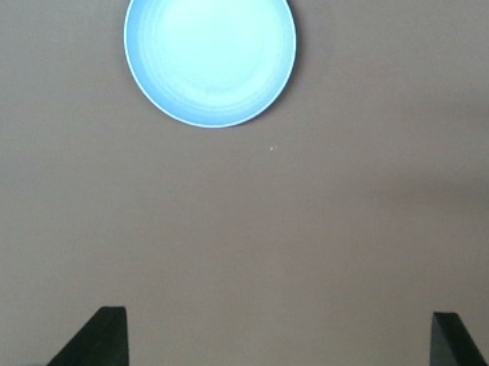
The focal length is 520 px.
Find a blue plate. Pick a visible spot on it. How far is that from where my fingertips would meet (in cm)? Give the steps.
Where the fingertips would meet: at (279, 341), depth ≈ 16.4 cm
Blue plate: at (208, 24), depth ≈ 60.3 cm
Ahead = object depth - fingertip depth = 60.3 - 16.4 = 43.9 cm
Right of the fingertips ≈ -11.1 cm
Down from the fingertips ≈ -20.5 cm
Straight-line distance = √(ahead² + right² + down²) = √(43.9² + (-11.1)² + (-20.5)²) = 49.7 cm
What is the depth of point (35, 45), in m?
0.63
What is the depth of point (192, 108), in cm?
61.7
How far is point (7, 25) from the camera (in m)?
0.62
